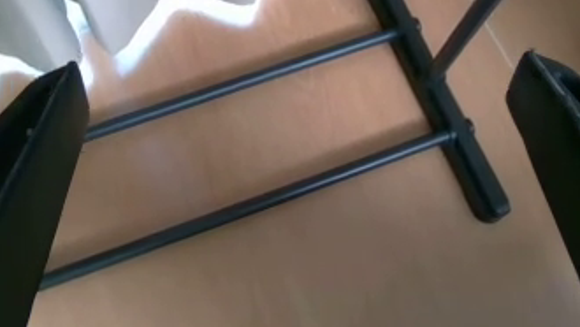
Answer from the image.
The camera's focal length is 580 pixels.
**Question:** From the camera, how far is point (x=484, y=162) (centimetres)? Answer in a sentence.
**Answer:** That's 78.0cm.

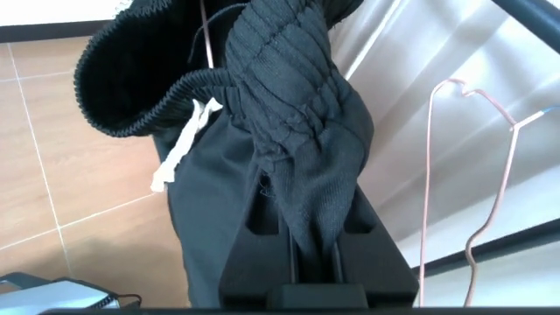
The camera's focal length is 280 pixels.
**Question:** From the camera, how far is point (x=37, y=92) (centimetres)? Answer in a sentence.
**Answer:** That's 133.4cm.

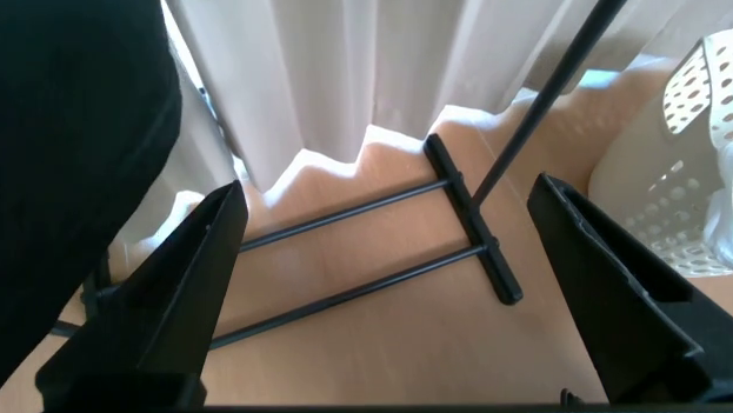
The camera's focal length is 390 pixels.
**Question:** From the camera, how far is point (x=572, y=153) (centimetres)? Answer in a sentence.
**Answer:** That's 95.3cm.

